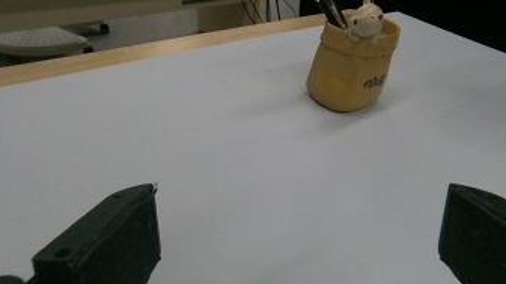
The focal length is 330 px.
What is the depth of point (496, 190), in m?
0.271
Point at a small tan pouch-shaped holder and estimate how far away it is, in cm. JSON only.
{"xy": [353, 63], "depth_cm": 30.4}
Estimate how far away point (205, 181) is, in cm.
25.2
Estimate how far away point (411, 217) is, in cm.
24.2
